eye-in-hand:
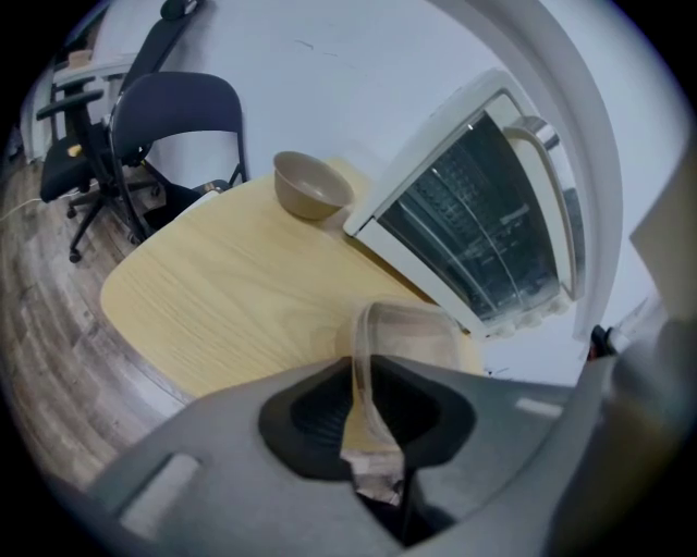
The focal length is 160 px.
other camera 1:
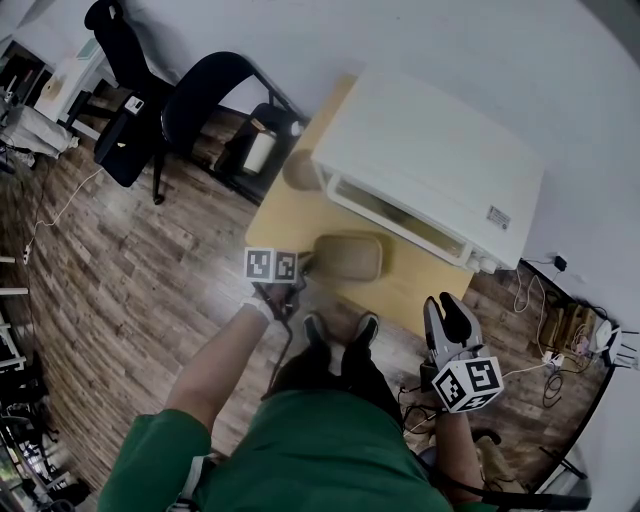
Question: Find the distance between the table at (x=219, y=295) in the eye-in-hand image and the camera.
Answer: From where the picture was taken, the table at (x=219, y=295) in the eye-in-hand image is about 11.7 centimetres away.

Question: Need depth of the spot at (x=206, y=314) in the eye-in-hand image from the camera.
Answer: From the lens, the spot at (x=206, y=314) in the eye-in-hand image is about 10.4 centimetres away.

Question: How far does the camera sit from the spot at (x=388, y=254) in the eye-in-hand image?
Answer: Relative to the camera, the spot at (x=388, y=254) in the eye-in-hand image sits at a depth of 22.2 centimetres.

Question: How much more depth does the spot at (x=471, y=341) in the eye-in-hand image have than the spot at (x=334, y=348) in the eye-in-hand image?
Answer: The extra depth of the spot at (x=471, y=341) in the eye-in-hand image over the spot at (x=334, y=348) in the eye-in-hand image is 20.4 centimetres.

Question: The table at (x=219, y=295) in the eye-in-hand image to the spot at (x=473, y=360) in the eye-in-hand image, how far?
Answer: Going straight from the table at (x=219, y=295) in the eye-in-hand image to the spot at (x=473, y=360) in the eye-in-hand image covers 48.9 centimetres.

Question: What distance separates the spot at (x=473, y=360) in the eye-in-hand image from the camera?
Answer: From where the picture was taken, the spot at (x=473, y=360) in the eye-in-hand image is about 32.2 centimetres away.

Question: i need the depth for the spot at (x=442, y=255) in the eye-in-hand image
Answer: Seen from the camera, the spot at (x=442, y=255) in the eye-in-hand image lies at a depth of 22.4 centimetres.

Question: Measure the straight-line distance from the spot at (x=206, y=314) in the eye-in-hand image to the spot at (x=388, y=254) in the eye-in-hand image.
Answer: distance from the spot at (x=206, y=314) in the eye-in-hand image to the spot at (x=388, y=254) in the eye-in-hand image is roughly 21.3 centimetres

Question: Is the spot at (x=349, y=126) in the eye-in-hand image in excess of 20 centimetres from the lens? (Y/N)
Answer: Y

